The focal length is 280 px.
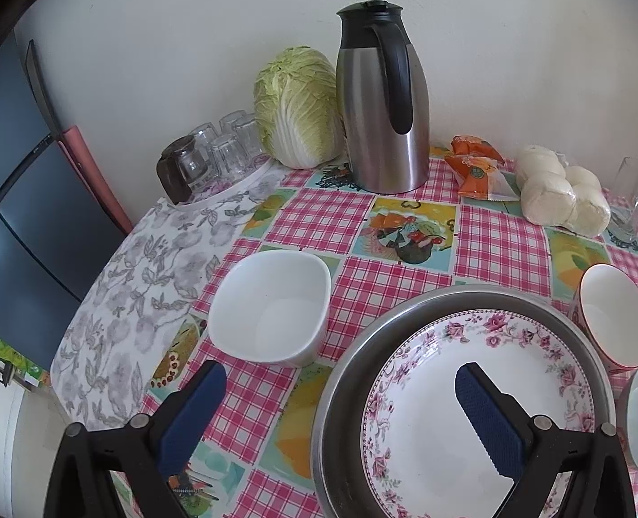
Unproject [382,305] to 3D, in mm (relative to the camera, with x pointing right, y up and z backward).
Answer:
(65, -47, -273)

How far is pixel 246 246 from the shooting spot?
377mm

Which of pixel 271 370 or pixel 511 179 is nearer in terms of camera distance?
pixel 271 370

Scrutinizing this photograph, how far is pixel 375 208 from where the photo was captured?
372 millimetres

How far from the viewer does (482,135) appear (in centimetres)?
42.0

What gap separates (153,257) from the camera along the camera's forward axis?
431mm

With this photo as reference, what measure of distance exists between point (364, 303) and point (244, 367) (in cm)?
14.2

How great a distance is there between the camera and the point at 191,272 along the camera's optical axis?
1.224ft

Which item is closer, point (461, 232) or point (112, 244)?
point (461, 232)

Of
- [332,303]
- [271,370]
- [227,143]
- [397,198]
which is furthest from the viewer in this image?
[227,143]

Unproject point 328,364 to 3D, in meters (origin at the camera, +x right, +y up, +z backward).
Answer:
(0.008, -0.099, -0.245)

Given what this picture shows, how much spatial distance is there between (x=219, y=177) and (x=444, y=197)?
39.8cm

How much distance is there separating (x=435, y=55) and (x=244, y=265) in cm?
45.8

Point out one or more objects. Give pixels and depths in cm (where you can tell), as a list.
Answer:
- red-rimmed bowl [617, 320]
- round metal tray [347, 396]: 17.1 cm
- tabletop [406, 226]: 33.5 cm
- cabbage [296, 109]: 36.2 cm
- floral plate [482, 360]
- square white bowl [269, 309]: 29.8 cm

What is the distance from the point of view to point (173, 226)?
475mm

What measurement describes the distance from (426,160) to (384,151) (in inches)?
3.14

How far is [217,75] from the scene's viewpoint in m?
0.523

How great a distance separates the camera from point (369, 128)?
1.070 feet
